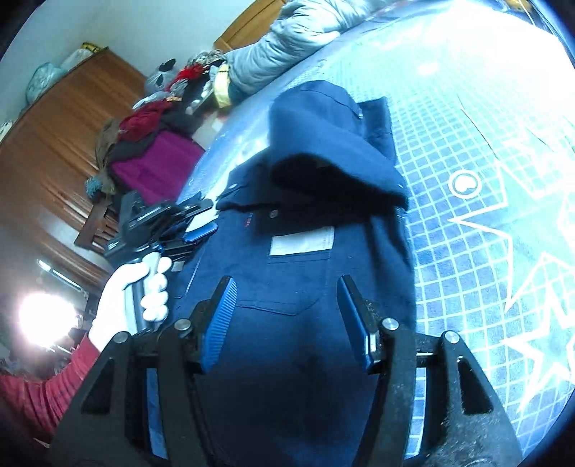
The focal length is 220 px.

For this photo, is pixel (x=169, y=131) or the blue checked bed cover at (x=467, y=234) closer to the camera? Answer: blue checked bed cover at (x=467, y=234)
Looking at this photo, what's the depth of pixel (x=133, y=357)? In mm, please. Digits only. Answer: 53
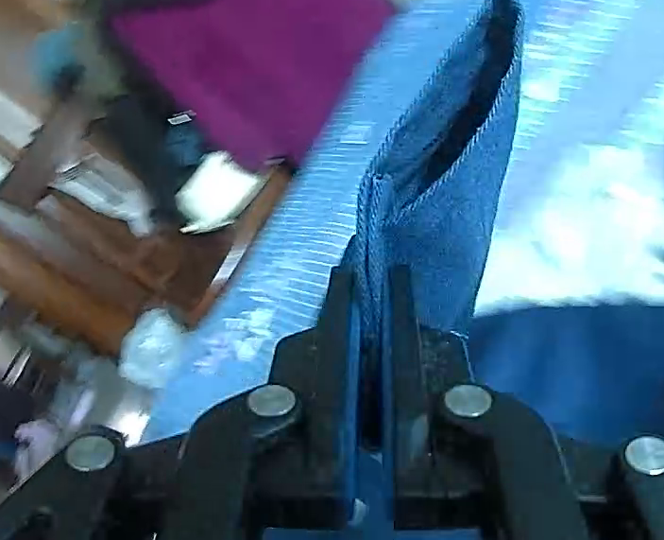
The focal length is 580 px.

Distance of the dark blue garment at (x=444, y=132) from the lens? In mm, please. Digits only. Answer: 139
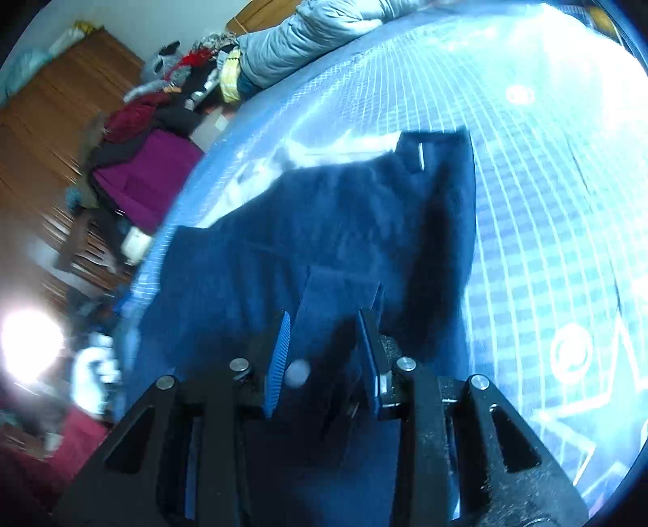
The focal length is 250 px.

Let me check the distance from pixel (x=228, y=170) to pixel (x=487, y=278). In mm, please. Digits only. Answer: 550
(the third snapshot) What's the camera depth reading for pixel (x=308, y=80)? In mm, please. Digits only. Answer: 610
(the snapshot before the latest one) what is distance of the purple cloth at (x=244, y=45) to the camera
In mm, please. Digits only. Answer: 1086
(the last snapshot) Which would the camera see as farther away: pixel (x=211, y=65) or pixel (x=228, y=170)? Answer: pixel (x=211, y=65)
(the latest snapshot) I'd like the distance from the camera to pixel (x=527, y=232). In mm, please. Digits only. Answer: 112
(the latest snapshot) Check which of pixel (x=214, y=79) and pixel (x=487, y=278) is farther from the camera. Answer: pixel (x=214, y=79)
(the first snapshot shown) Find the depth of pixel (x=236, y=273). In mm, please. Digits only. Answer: 228
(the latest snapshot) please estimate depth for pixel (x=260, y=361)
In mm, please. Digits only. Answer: 75
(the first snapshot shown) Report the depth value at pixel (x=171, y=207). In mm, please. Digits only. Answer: 209
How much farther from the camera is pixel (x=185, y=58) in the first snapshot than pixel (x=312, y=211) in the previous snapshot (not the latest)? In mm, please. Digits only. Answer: 572
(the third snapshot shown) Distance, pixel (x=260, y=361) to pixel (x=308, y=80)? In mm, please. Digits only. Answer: 779
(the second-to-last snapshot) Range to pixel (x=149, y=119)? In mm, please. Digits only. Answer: 1173
